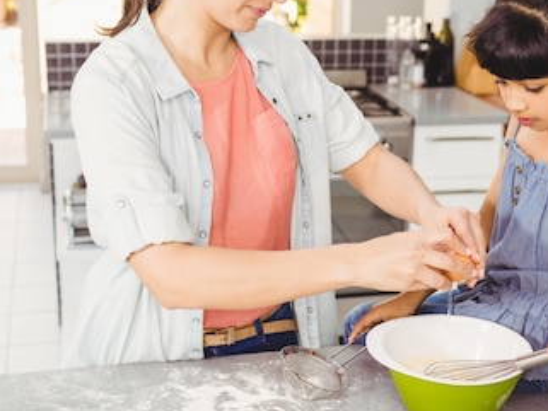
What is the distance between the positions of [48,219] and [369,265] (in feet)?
13.2

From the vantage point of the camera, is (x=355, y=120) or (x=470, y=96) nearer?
(x=355, y=120)

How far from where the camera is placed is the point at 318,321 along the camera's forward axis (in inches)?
67.9

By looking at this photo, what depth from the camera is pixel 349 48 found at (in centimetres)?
423

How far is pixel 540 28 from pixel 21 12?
4.41 m

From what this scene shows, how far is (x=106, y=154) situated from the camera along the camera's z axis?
1.43 meters

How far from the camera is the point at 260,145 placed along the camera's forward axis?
5.43ft

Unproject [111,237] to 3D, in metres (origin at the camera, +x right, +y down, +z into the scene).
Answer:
(-0.22, 0.05, 1.39)

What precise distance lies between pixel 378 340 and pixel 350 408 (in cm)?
11

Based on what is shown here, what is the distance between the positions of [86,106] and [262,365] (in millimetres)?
471

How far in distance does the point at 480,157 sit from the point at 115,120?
7.74 feet

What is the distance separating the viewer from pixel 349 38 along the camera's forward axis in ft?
13.8

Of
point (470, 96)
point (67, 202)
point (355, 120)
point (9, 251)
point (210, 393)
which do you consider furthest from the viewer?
point (9, 251)

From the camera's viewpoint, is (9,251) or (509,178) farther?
(9,251)

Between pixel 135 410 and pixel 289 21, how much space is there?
3868 mm

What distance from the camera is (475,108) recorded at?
3.67 metres

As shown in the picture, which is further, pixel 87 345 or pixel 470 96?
pixel 470 96

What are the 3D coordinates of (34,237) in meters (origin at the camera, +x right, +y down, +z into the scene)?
(-1.15, 0.16, 4.85)

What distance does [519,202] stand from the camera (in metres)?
1.61

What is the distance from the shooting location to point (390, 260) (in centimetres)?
134

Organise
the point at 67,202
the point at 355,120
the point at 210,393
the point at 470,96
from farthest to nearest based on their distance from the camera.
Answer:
the point at 470,96, the point at 67,202, the point at 355,120, the point at 210,393

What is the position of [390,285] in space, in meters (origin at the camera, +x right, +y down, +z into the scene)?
(0.16, 0.11, 1.35)

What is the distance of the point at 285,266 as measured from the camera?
136cm
